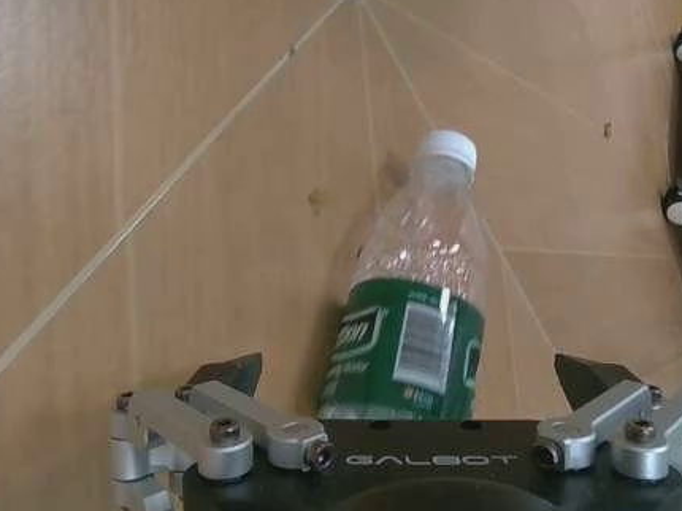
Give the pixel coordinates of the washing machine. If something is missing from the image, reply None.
None
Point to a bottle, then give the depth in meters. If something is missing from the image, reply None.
(411, 291), 0.252 metres
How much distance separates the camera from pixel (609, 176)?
Estimated at 0.666 metres.
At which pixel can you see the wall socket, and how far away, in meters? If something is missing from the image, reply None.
None
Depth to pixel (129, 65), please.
The depth is 0.217 metres.
